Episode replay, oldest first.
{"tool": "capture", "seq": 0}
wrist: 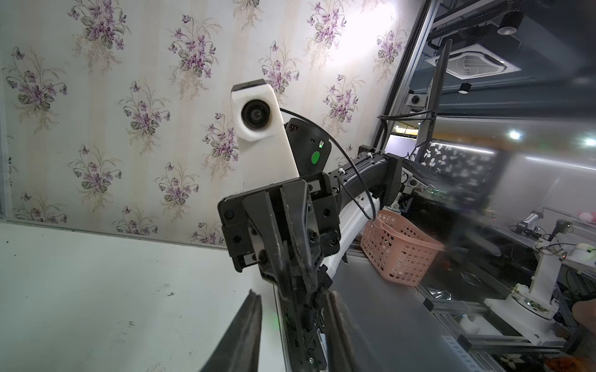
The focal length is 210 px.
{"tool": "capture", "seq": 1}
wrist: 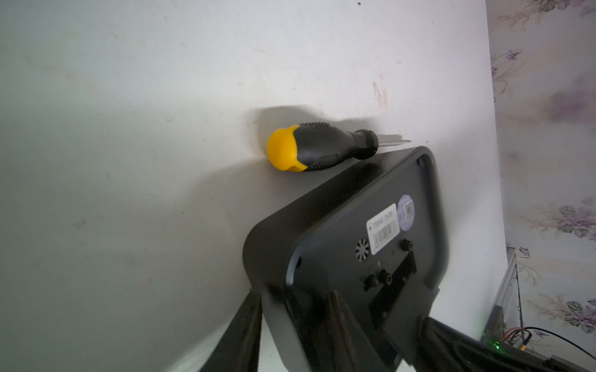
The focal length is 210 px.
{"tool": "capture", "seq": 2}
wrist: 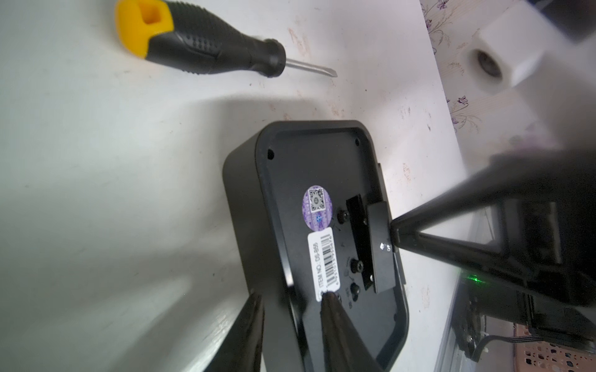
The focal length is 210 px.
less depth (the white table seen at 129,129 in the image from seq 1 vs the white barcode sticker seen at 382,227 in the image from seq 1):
white table
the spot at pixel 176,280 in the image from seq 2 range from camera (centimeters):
10
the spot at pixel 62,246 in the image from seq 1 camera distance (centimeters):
7
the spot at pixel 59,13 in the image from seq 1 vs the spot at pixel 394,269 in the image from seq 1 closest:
spot at pixel 59,13 in the image from seq 1
